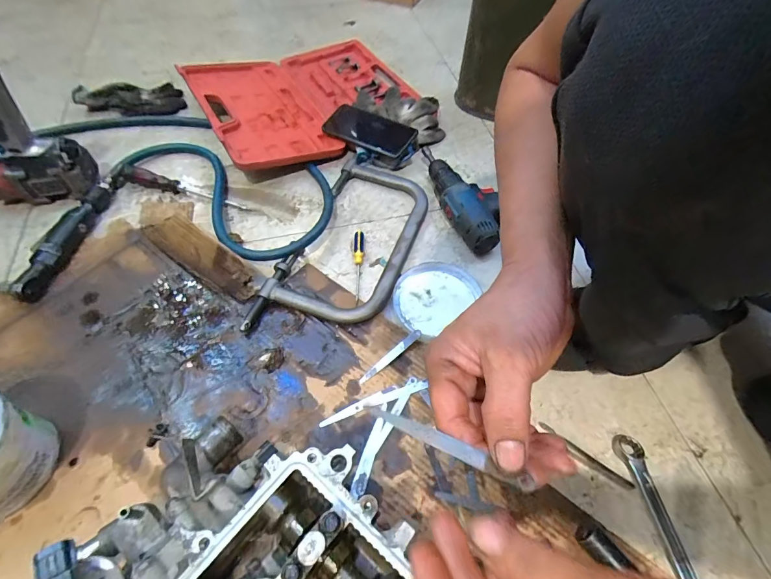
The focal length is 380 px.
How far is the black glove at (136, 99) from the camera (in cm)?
73.2
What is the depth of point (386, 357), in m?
0.469
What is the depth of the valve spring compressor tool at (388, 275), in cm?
56.6
